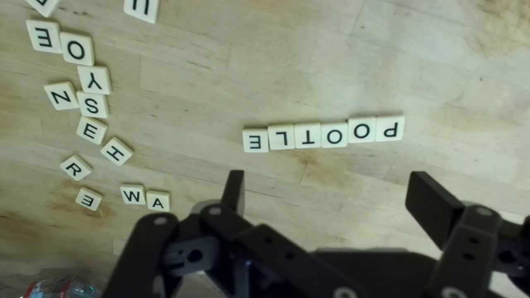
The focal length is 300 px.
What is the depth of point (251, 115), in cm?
21.4
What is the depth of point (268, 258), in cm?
8.3
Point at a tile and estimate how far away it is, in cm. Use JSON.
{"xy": [76, 168], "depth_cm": 24.4}
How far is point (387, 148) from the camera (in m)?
0.222
